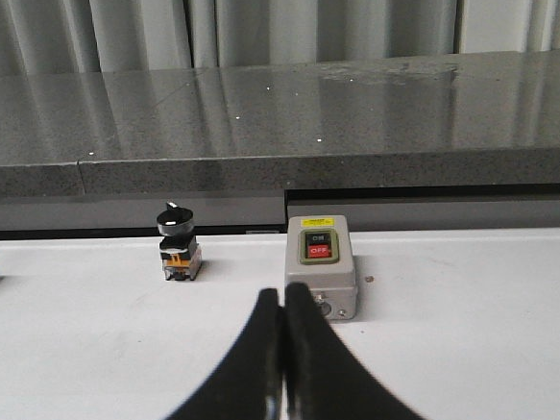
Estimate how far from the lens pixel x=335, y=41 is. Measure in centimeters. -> 109.0 centimeters
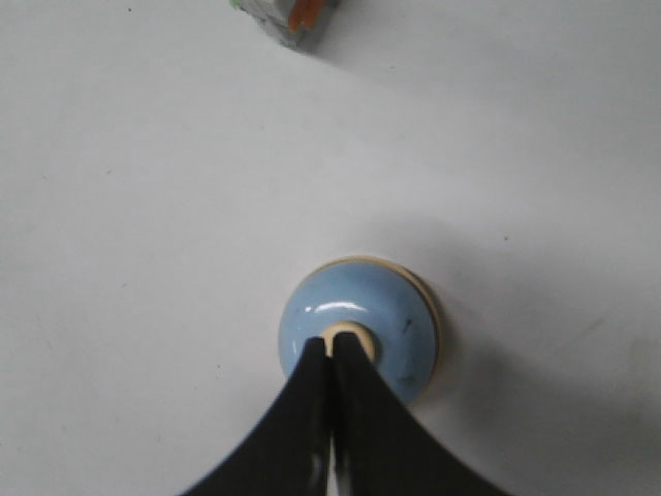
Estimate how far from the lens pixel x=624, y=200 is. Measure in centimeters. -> 19.6 centimeters
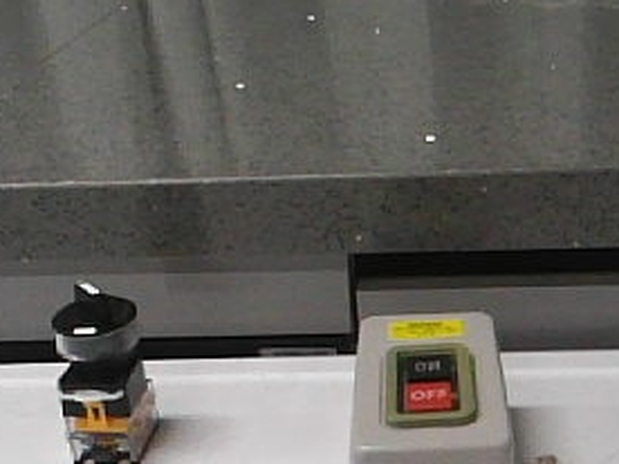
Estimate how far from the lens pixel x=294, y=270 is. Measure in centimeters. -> 53.0 centimeters
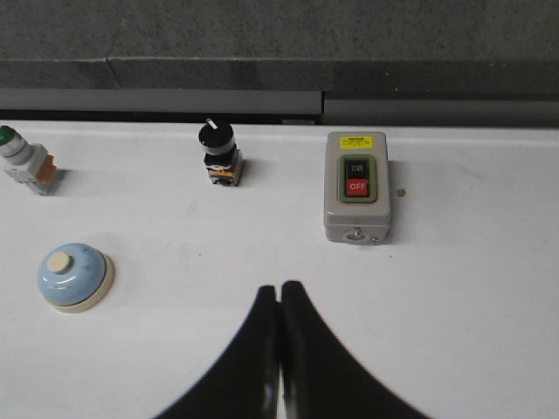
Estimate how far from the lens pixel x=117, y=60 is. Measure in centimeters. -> 44.9 centimeters
